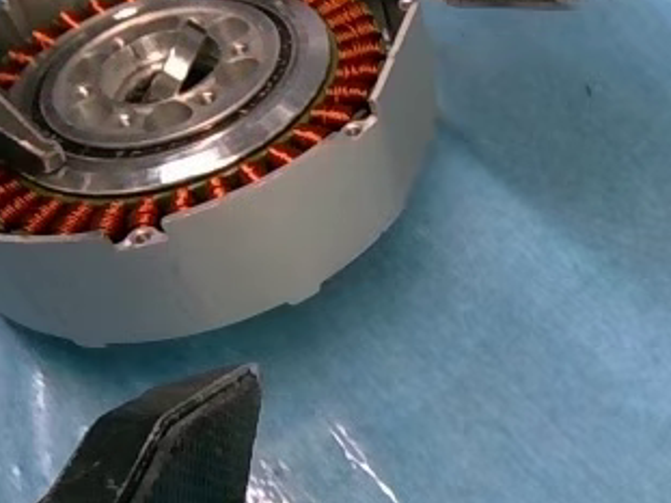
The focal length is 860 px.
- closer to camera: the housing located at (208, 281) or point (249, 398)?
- point (249, 398)
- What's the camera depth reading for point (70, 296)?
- 138 mm
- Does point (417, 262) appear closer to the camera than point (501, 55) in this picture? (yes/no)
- yes
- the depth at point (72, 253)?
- 132 mm
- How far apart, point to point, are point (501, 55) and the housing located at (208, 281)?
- 93 mm
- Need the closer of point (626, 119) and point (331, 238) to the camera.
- point (331, 238)
